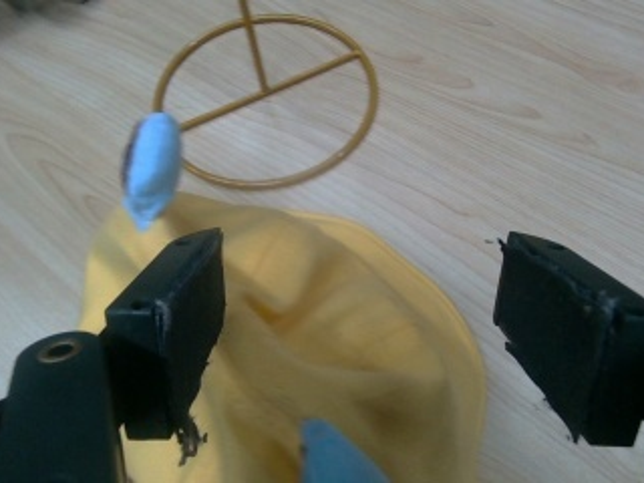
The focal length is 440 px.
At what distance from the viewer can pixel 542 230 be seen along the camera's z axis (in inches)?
10.18

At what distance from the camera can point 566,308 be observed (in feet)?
0.248

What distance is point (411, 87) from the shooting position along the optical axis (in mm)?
310

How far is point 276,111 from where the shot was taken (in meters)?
0.307

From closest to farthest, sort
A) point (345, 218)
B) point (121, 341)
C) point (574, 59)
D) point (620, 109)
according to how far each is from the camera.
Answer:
point (121, 341) → point (345, 218) → point (620, 109) → point (574, 59)

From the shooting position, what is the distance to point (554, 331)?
3.10 inches

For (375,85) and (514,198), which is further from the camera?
(375,85)

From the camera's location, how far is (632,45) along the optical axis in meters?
0.318

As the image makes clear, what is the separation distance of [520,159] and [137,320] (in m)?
0.272

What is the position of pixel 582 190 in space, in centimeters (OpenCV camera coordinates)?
(16.0, -3.2, 26.9)

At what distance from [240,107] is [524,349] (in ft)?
0.884

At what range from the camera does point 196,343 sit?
8.0 cm

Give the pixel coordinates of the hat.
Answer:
(335, 323)

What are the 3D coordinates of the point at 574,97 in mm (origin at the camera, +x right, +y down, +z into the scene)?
(173, -99, 299)

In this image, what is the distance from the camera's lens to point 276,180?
0.914 feet

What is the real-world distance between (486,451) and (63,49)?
408 millimetres

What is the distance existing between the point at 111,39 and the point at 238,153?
16.4 centimetres

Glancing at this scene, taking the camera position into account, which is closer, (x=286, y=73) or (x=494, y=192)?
(x=494, y=192)
